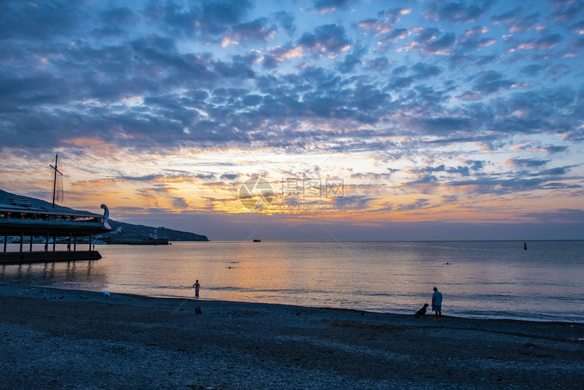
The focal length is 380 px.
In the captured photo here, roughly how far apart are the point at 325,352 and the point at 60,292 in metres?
29.1

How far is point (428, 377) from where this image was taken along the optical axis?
1189 centimetres

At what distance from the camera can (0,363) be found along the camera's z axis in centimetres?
1144

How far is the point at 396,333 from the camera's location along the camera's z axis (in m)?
19.0

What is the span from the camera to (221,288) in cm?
4625

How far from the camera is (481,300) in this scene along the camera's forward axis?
3678cm

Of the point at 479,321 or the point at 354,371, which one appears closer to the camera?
the point at 354,371

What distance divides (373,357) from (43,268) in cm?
6769

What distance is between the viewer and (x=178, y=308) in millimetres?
26922

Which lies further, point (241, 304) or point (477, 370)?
point (241, 304)

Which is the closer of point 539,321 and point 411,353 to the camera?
point 411,353

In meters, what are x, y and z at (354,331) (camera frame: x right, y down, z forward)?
(3.15, 6.86, 19.28)

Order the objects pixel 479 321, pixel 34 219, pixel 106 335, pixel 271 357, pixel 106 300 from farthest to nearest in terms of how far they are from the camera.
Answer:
1. pixel 34 219
2. pixel 106 300
3. pixel 479 321
4. pixel 106 335
5. pixel 271 357

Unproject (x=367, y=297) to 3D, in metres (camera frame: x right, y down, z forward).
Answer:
(7.39, 10.13, 37.88)

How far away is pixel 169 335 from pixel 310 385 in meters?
8.53

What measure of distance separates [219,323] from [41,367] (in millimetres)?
10052

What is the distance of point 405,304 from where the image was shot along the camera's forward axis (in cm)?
3422

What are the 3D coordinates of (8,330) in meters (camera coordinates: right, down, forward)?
(-11.86, 5.67, 16.09)

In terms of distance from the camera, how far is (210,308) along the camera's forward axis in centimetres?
2719

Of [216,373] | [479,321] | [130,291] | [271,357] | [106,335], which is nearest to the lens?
[216,373]

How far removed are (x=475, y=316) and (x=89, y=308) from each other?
2676 centimetres

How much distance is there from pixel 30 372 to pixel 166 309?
1500 centimetres

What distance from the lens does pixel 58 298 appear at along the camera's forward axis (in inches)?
1144
